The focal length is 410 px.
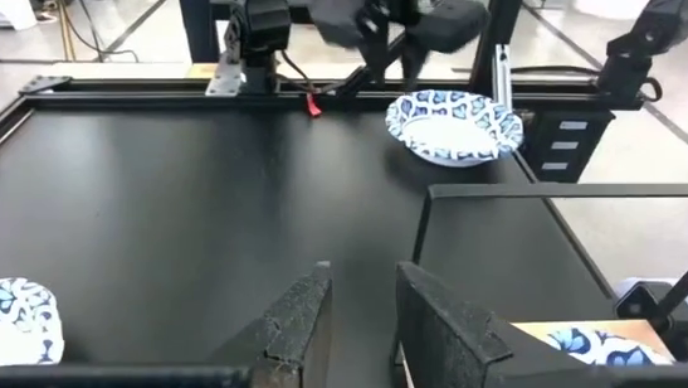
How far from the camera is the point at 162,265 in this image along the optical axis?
399 mm

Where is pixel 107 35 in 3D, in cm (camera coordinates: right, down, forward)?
(-178.6, -119.1, 301.6)

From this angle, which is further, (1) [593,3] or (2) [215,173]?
(1) [593,3]

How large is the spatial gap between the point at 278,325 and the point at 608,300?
431mm

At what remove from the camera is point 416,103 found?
621 millimetres

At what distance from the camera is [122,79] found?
0.682m

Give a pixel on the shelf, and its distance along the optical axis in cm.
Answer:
(576,190), 22.9 cm

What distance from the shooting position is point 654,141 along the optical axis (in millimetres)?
2232

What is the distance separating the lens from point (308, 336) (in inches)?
2.52

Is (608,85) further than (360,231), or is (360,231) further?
(608,85)

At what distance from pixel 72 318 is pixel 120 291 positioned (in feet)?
0.142

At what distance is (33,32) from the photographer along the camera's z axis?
3201 millimetres

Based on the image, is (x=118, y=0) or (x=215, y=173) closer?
(x=215, y=173)

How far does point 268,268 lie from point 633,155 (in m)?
2.330

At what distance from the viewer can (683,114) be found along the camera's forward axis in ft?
8.246

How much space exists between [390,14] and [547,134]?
447 millimetres

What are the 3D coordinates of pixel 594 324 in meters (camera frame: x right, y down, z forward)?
(0.195, 0.102, 0.320)

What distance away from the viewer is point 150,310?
1.175ft
